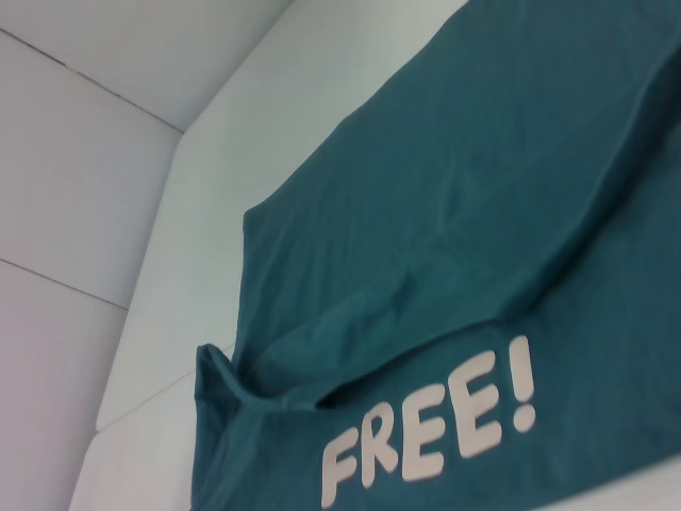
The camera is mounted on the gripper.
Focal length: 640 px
Need the farther of the lettering @ (426, 427) and the spot at pixel (95, 309) from the camera. Answer in a sentence. Comparing the lettering @ (426, 427) with the spot at pixel (95, 309), the object at greater depth is the spot at pixel (95, 309).
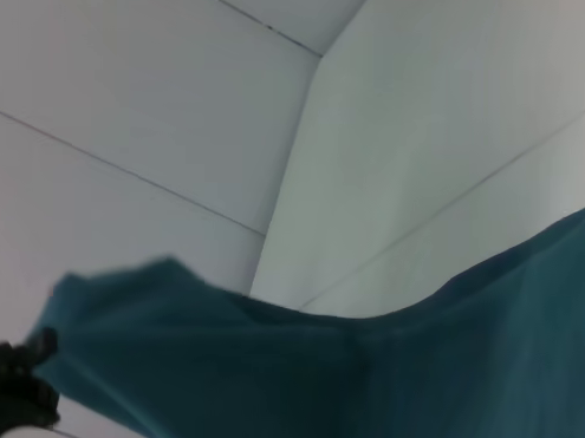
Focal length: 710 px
Need the farther of the spot at pixel (226, 260) and the spot at pixel (418, 139) from the camera. Answer in a sentence. Comparing the spot at pixel (226, 260) with the spot at pixel (418, 139), the object at greater depth is the spot at pixel (226, 260).
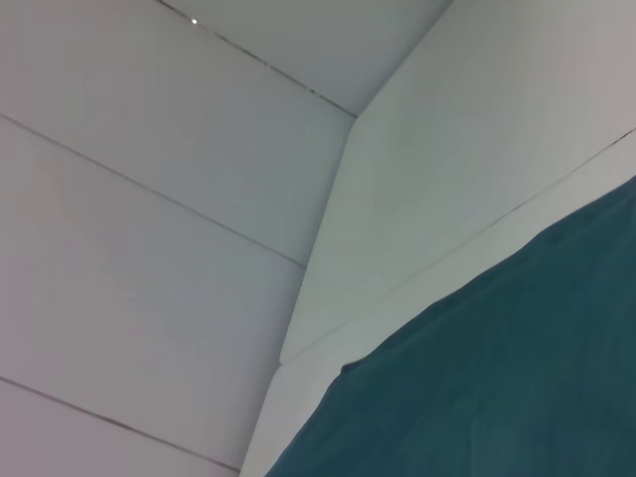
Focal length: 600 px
Need the farther of the spot at pixel (215, 60) and the spot at pixel (491, 126) from the camera. Answer in a sentence. Comparing the spot at pixel (215, 60) with the spot at pixel (491, 126), the object at greater depth is the spot at pixel (215, 60).
